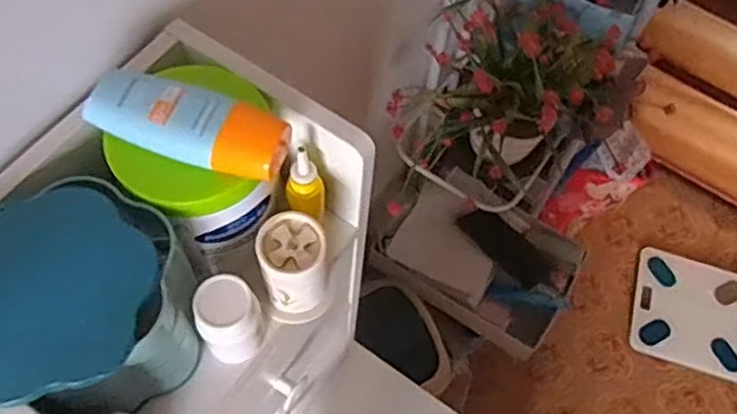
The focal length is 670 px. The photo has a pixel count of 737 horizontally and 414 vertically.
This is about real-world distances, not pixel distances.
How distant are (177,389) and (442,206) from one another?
2.706ft

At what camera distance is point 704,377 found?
1544 mm

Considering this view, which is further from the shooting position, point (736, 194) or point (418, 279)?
point (736, 194)

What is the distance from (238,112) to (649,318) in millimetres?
1465

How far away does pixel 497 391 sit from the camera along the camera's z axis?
4.804 ft

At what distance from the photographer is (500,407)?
145.1 centimetres

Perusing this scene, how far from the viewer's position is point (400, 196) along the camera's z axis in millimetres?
1155

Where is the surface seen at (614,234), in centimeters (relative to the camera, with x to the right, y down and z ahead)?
(61.8, 6.9, 169.2)

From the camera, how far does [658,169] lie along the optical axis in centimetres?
171.9

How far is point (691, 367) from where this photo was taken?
155.1 centimetres

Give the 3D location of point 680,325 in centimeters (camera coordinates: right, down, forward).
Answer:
(73.4, 27.9, 158.4)

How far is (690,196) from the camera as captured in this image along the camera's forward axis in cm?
170.7

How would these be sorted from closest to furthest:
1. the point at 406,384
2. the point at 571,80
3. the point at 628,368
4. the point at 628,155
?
the point at 406,384, the point at 571,80, the point at 628,155, the point at 628,368

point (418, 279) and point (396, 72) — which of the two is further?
point (418, 279)

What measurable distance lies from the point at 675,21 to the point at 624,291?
0.640m

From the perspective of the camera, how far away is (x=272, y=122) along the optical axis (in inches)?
14.11

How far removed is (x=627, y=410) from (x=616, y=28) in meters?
1.035

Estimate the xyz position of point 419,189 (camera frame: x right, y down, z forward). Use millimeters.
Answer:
(90, -30, 1175)

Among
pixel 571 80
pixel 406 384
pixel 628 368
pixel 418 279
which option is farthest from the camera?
pixel 628 368

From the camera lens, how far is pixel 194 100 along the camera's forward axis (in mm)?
352

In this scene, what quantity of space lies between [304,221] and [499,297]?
2.782ft

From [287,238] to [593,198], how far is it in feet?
3.783

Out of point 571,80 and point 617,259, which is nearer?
point 571,80
